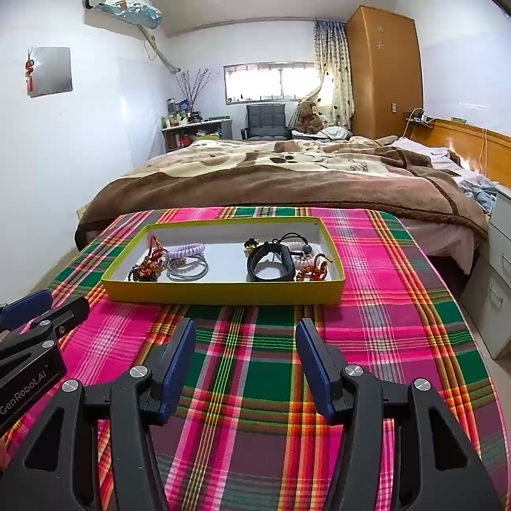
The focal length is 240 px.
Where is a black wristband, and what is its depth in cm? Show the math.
Location: (261, 250)
Edges: (247, 261), (293, 261)
Apparent span = 293 - 247 = 46 px
Real span: about 5.6 cm
Distance from the camera = focal length * real span / apparent span = 240 * 5.6 / 46 = 29.2 cm
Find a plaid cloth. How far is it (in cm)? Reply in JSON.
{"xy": [246, 440], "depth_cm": 13.9}
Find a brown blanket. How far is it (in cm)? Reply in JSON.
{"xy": [358, 173], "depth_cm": 89.2}
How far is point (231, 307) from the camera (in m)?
0.26
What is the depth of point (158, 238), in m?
0.38
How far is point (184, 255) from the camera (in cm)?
31.0
